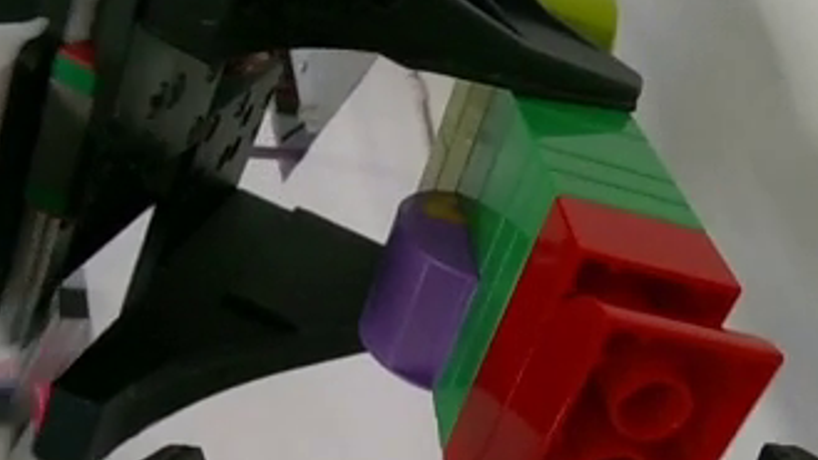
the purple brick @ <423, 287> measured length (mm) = 43
